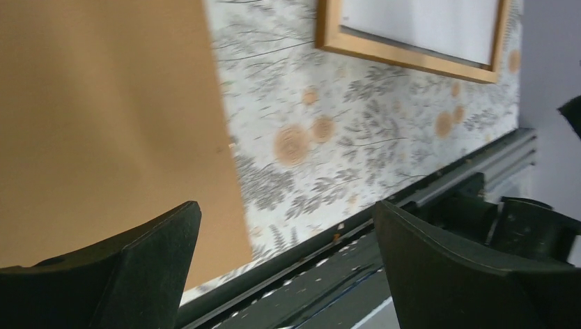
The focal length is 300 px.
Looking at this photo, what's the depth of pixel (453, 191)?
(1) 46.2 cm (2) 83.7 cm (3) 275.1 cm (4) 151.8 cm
1
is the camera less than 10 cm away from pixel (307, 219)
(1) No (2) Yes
1
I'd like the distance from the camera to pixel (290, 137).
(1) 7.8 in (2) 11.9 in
2
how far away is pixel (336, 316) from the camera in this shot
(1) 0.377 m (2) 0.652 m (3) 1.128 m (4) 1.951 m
1
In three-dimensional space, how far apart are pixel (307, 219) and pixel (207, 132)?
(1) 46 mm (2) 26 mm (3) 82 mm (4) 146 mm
4
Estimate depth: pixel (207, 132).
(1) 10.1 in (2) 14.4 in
1
